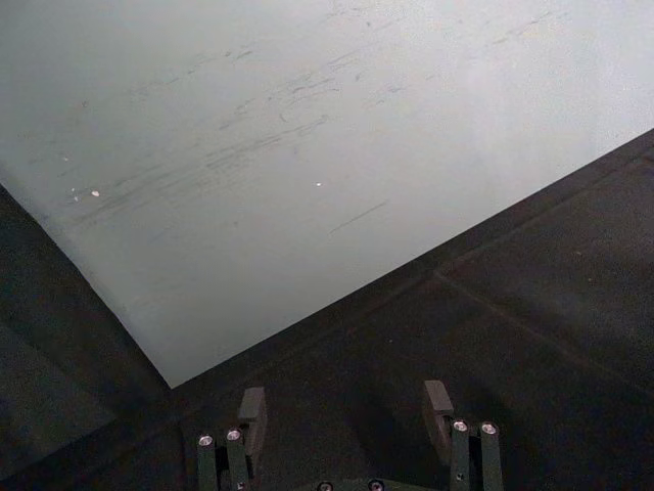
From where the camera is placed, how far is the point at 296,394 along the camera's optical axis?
1.112ft

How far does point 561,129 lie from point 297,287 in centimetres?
65.4

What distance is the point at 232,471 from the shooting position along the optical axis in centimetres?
13.7

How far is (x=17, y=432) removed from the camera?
0.496 m

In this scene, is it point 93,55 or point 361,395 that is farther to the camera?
point 93,55

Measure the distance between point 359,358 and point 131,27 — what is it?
537 millimetres

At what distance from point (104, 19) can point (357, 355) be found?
549mm

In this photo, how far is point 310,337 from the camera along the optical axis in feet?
1.311

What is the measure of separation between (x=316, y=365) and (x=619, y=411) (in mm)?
223

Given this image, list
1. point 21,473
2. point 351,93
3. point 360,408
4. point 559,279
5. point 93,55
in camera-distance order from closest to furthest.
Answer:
point 360,408 < point 559,279 < point 21,473 < point 93,55 < point 351,93

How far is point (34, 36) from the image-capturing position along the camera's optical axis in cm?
52.1

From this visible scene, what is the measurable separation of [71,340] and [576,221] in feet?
2.163

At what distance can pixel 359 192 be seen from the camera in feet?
2.426

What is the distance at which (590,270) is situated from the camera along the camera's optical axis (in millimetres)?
343

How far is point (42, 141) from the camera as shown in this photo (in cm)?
55.7

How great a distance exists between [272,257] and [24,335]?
372 mm

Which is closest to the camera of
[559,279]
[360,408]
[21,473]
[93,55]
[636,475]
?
[636,475]

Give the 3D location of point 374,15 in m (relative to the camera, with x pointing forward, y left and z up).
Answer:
(0.657, -0.075, 0.367)

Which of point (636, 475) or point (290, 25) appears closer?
point (636, 475)

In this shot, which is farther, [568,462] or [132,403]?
[132,403]

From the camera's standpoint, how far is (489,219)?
18.21 inches

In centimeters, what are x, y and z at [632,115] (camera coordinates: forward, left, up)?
(91.7, -69.8, 28.6)

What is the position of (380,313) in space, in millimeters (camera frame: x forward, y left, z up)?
(390, -50, -72)
